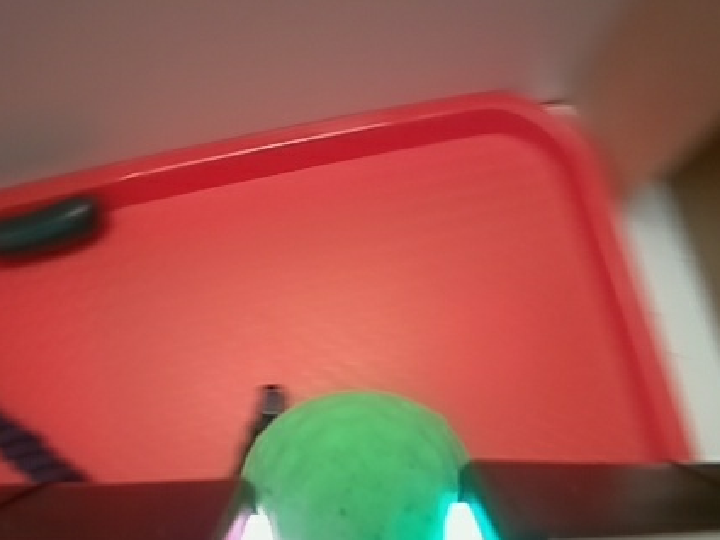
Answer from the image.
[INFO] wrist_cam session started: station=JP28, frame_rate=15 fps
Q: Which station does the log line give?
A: Station JP28
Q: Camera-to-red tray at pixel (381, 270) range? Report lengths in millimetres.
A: It's about 297 millimeters away.
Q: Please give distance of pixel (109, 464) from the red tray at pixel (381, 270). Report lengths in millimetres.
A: roughly 170 millimeters
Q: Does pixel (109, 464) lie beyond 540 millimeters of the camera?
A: no
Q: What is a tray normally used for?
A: A tray is normally used for holding or carrying things.
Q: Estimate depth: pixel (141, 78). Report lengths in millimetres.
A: The camera is 260 millimeters from pixel (141, 78).
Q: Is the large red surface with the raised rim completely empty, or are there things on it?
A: It is not empty, as there are a few dark objects on it.
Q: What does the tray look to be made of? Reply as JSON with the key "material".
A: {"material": "plastic"}
